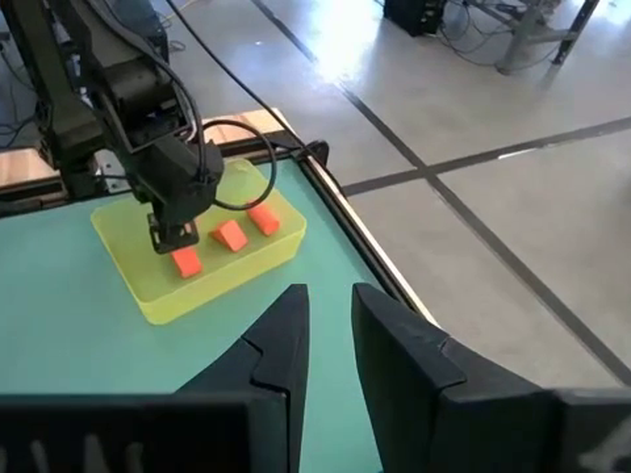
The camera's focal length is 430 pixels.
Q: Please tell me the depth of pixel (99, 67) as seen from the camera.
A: 0.38 metres
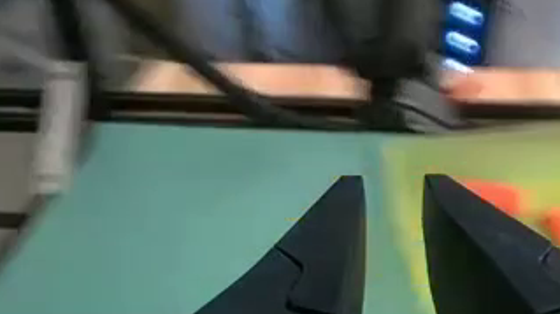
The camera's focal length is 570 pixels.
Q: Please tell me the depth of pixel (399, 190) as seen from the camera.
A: 0.59 metres
